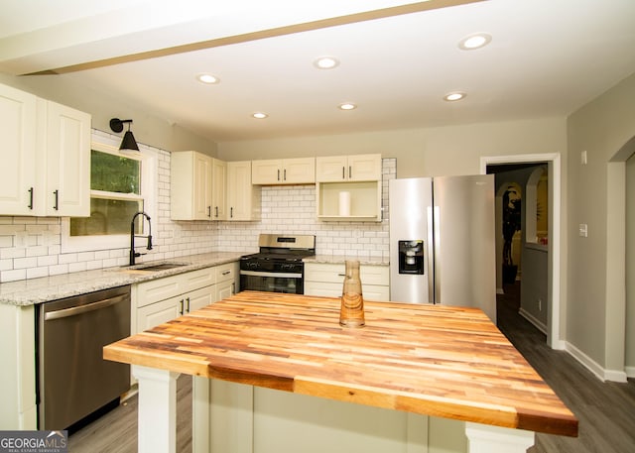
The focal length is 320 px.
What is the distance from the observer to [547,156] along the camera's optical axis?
137 inches

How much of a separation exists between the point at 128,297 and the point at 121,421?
0.82 meters

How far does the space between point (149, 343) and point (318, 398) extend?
0.67 m

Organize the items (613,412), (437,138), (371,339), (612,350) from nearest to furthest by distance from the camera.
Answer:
(371,339), (613,412), (612,350), (437,138)

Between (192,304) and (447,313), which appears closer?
(447,313)

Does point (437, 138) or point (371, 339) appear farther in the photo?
point (437, 138)

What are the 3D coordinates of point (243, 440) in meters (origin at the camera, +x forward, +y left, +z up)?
(1.37, 0.32, -0.92)

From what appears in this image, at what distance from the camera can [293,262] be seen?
11.9 ft

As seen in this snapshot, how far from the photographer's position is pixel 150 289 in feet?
8.32

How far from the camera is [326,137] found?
418cm

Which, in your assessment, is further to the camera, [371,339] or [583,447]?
[583,447]

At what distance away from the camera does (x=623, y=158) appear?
2.68 m

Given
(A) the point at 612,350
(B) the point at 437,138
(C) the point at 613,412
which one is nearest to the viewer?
(C) the point at 613,412

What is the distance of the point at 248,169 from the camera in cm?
416

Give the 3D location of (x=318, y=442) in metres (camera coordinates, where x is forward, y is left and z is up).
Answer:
(1.27, -0.01, -0.86)

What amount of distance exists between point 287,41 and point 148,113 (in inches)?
80.2

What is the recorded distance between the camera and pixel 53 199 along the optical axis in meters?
2.12

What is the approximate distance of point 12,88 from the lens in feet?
6.21

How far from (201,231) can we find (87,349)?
2.28 metres

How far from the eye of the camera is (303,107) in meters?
3.16

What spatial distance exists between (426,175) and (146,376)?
348cm

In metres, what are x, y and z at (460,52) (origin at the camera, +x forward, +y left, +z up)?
(2.11, -0.95, 1.15)

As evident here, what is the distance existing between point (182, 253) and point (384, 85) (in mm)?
2873
